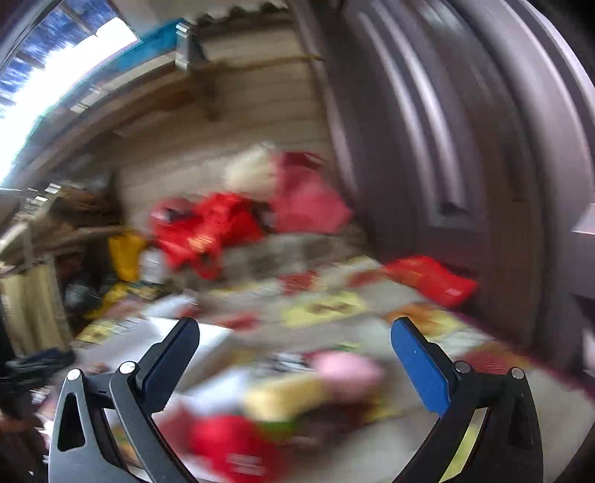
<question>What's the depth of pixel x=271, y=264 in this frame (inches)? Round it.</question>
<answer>That's 32in.</answer>
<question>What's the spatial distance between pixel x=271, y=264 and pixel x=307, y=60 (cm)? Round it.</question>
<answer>Just about 103cm.</answer>
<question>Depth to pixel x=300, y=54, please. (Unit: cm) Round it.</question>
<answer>The camera is 83cm from pixel x=300, y=54.</answer>
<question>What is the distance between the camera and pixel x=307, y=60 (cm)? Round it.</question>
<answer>It's roughly 87cm from the lens.</answer>
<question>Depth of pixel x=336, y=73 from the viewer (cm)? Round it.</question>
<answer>73cm, roughly.</answer>
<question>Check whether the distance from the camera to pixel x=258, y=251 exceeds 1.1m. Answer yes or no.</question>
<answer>No</answer>
